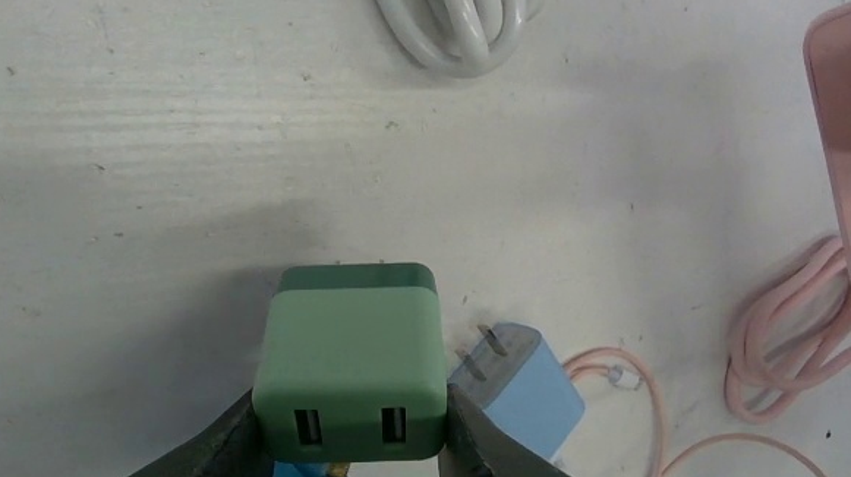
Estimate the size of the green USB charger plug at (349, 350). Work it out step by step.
True size ≈ 4.9 cm
Edge pixels: (349, 265), (349, 461)
Size in pixels = 461 - 265 = 196 px
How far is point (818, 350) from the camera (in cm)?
37.5
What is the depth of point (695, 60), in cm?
26.6
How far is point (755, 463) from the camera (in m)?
0.367
